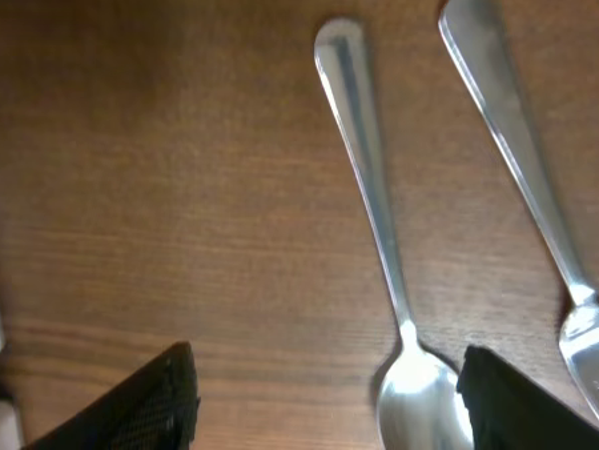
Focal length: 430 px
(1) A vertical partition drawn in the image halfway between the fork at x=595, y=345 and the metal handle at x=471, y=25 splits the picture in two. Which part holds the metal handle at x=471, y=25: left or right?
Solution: left
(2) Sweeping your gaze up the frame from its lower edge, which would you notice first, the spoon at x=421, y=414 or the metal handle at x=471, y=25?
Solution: the spoon
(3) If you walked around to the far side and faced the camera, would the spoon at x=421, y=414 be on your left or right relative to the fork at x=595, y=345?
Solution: right
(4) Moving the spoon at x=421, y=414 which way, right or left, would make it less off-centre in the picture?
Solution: left
